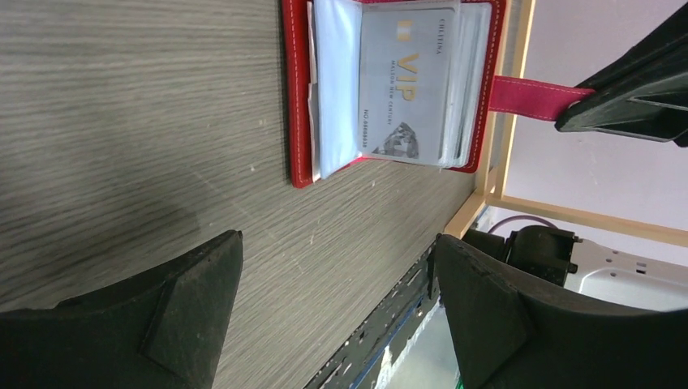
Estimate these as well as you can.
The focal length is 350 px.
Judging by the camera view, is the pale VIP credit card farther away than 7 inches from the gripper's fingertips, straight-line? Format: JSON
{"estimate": false}
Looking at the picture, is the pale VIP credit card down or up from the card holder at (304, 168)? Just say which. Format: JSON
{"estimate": "up"}
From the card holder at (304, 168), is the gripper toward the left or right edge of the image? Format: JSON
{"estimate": "right"}
